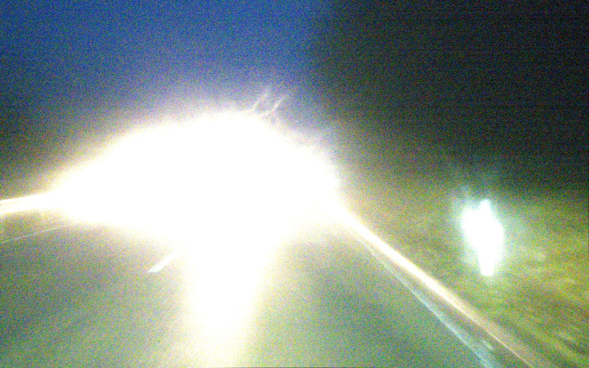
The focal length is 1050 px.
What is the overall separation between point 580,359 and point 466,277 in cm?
533

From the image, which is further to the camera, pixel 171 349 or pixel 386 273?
pixel 386 273

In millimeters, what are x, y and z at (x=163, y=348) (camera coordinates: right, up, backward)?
(-1066, -1382, -8674)

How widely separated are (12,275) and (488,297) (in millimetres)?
6434

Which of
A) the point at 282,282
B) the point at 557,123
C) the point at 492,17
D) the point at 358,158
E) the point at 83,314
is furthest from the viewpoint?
the point at 358,158

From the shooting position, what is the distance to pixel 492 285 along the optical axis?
12.3 m

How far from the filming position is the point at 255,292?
12.3m

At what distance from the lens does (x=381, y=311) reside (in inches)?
436

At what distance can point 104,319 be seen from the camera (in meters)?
10.1

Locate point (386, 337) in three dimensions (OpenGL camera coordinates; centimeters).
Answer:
(84, -139, -935)

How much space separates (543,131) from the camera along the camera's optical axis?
25124 millimetres

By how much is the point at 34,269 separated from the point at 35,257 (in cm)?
179

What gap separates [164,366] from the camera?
798 cm

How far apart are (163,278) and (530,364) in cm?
695

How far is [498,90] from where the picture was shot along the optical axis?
30431 mm

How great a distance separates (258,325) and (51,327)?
1929 mm

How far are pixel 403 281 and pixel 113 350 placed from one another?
6230 mm

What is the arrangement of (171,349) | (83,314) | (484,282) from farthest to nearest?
(484,282) → (83,314) → (171,349)

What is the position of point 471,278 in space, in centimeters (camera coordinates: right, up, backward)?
(222, -120, -1300)

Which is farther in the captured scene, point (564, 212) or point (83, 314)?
point (564, 212)

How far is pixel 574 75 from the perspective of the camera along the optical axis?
2244 centimetres

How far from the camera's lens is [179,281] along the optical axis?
44.0 ft

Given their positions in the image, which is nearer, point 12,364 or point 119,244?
point 12,364
